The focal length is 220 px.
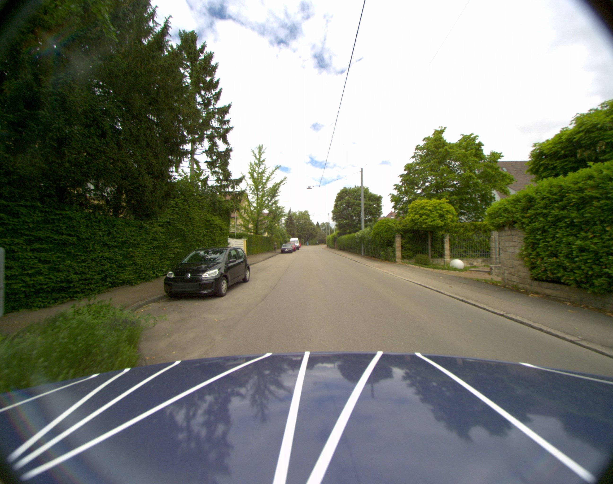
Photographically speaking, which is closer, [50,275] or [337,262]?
[50,275]

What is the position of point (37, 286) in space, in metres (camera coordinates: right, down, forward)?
(-5.86, 0.91, 4.68)

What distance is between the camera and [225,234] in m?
15.3

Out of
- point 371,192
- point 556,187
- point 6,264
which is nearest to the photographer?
point 6,264

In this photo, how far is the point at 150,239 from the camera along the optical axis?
8.27 meters

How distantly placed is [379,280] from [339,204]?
30.4 m

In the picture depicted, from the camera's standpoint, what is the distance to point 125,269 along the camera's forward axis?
23.2 ft

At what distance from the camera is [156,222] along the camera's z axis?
8479 millimetres

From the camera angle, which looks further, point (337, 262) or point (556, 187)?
point (337, 262)

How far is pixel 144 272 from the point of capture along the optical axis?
7.94 m

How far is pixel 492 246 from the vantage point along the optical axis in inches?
579

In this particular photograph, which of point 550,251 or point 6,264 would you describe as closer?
point 6,264

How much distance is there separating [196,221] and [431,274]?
1190cm

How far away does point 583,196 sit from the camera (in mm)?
4465

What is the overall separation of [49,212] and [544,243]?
1177cm

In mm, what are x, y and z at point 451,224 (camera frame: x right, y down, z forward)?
(8522, -1200, 12762)

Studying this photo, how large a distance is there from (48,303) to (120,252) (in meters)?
2.12

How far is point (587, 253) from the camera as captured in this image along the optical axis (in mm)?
4467

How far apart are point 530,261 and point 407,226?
30.1 feet

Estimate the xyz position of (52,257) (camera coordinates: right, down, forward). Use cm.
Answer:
(-597, 31, 505)

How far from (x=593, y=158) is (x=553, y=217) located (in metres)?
1.95

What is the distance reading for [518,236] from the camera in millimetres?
6221

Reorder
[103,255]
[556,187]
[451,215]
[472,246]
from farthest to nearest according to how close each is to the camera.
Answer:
1. [472,246]
2. [451,215]
3. [103,255]
4. [556,187]
